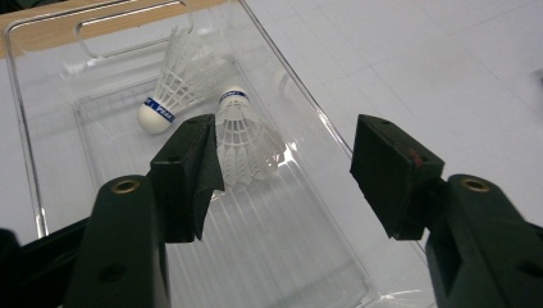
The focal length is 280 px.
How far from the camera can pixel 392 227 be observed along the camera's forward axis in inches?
3.54

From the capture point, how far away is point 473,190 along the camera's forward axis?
0.073 meters

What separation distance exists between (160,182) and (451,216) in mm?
78

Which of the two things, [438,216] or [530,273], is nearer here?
[530,273]

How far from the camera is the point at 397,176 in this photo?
86mm

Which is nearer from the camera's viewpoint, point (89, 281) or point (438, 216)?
point (89, 281)

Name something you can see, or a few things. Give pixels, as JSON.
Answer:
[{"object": "tray", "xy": [56, 136]}]

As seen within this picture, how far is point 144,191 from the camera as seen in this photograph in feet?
0.241

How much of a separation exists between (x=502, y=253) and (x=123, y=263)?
0.075 meters

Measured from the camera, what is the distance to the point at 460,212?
0.067 metres

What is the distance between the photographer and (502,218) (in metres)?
0.064

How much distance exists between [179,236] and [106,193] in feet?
0.082

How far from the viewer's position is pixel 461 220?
6.6cm

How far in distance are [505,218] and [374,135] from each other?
0.144 feet

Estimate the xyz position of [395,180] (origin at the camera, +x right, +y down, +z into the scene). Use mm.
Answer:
(39, 8, 88)

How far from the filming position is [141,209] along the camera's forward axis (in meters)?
0.067

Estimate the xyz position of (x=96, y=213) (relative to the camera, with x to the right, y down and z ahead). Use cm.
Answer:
(-4.2, 1.4, 6.6)
